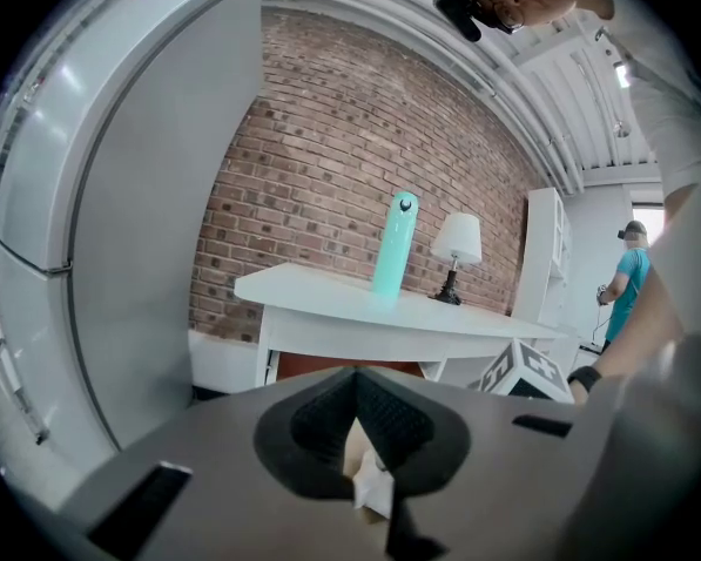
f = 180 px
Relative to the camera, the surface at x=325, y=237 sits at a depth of 29.2 in.
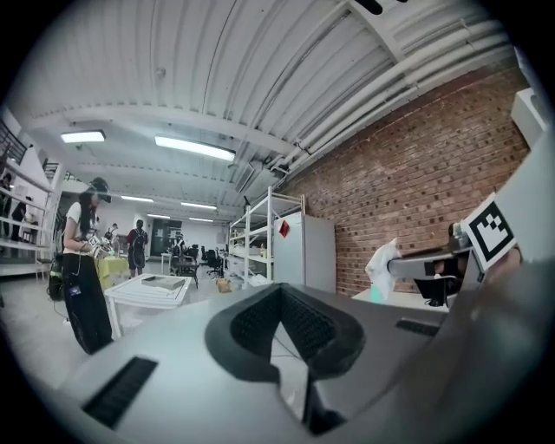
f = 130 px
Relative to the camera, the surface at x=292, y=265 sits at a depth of 48.1 in.
